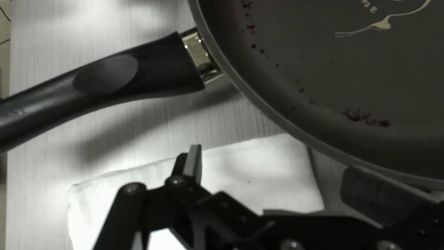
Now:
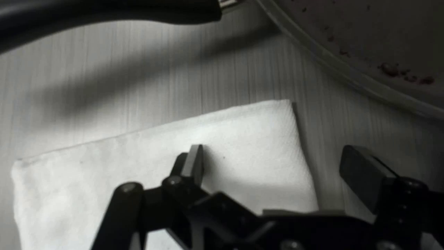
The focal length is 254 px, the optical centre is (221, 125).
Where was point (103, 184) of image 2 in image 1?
hidden
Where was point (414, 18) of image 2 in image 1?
[371, 69]
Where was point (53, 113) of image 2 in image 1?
[69, 165]
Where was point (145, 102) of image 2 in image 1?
[148, 152]
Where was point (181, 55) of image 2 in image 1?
[176, 109]
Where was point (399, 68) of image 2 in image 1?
[361, 113]
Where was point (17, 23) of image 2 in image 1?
[46, 117]
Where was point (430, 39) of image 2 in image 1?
[385, 87]
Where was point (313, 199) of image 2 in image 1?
hidden
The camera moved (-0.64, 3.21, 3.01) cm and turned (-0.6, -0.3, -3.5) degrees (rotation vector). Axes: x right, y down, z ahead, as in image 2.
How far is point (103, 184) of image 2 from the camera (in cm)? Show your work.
In image 1: hidden, so can't triangulate
Estimated depth ≈ 17.4 cm
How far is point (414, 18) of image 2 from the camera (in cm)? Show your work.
In image 1: (371, 69)
Lens distortion: small
Without the rotation = (371, 69) rotated by (0.6, 0.3, 3.5) degrees = (376, 75)
Disparity in y = 75 − 18 = 57 px
Pixels from centre = 75 − 125 = -50 px
Depth = (focal length × move down − pixels from centre × move ahead) ÷ disparity = (254 × 3.21 − (-50) × 3.01) ÷ 57 = (815.34 − (-150.5)) ÷ 57 = 965.84 ÷ 57 = 16.9 cm
